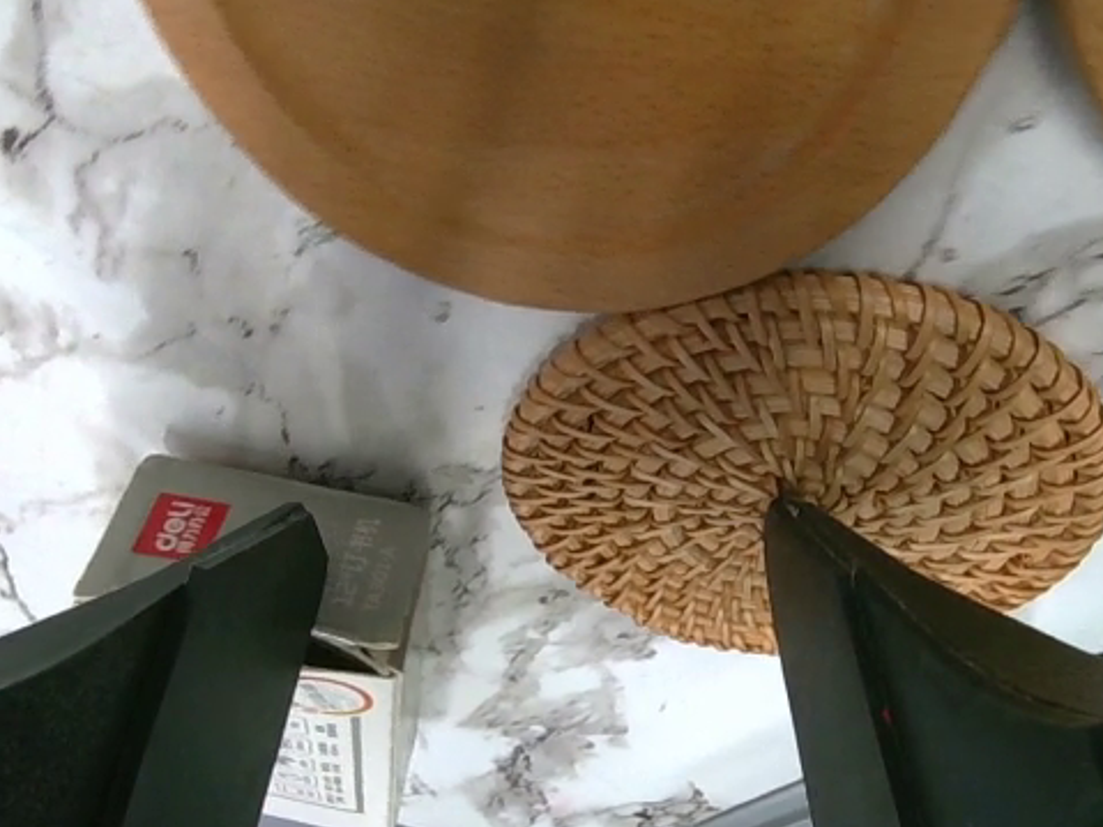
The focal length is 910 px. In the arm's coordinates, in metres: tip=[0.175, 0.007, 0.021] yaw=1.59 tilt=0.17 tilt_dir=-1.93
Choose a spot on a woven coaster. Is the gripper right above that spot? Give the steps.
Woven coaster: at (906, 406)
Spot straight below the gripper: (546, 494)
Gap right in the picture ≈ 0.053 m
Gap up in the picture ≈ 0.027 m
Picture right, in the arm's axes = (cos(yaw), sin(yaw)) = (cos(1.59), sin(1.59)) = (-0.019, 1.000)
Picture up, in the arm's axes = (-sin(yaw), cos(yaw)) = (-1.000, -0.019)
Move = gap right × picture right + gap up × picture up = 0.053 × (-0.019, 1.000) + 0.027 × (-1.000, -0.019) = (-0.028, 0.052) m
Goal = tip + move = (0.175, 0.007) + (-0.028, 0.052) = (0.147, 0.059) m
Length of the move = √((-0.028)² + 0.052²) = 0.059 m
Lined up (within 0.02 m)? 0.059 ≥ 0.02, so no
